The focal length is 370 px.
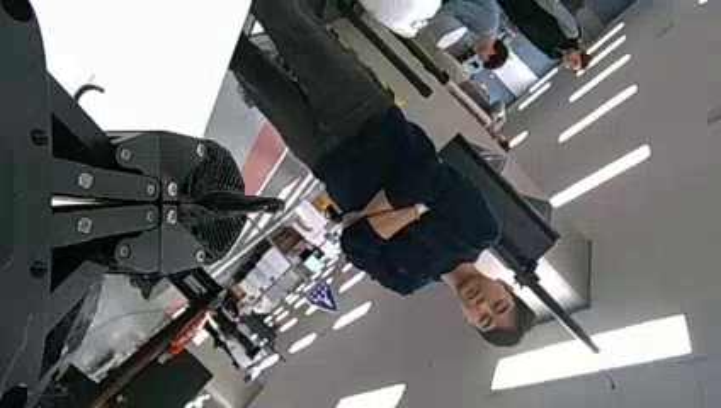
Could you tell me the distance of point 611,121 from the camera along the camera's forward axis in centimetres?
506.3

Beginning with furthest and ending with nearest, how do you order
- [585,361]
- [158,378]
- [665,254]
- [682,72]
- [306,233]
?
[306,233]
[682,72]
[665,254]
[585,361]
[158,378]

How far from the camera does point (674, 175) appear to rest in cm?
299.6

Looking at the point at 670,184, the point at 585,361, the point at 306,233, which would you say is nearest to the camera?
the point at 585,361

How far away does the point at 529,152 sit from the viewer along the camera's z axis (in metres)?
7.138

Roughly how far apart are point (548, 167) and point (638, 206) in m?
2.632

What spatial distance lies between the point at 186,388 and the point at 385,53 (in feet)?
7.072

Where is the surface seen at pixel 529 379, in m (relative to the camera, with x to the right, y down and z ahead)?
(1.106, 1.164, 2.394)

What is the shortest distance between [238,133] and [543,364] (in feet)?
9.542

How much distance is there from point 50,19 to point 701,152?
159.89 inches

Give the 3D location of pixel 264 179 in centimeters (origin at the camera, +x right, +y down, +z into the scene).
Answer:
(-127.2, -30.6, 488.1)

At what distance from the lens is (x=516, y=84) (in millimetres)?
10817

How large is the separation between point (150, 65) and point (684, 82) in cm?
568.5

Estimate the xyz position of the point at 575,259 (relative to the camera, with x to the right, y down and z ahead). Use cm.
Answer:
(164.2, 43.5, 280.0)

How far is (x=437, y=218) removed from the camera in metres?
1.079

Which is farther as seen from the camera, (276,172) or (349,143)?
(276,172)

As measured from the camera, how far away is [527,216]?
177.6cm

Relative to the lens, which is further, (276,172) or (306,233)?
(306,233)

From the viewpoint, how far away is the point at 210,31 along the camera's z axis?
1.700 ft

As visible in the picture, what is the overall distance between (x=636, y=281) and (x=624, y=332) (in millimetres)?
458

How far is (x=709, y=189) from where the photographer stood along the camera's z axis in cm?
256.9

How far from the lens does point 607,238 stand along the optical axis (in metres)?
3.000

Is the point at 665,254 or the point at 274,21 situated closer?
the point at 274,21
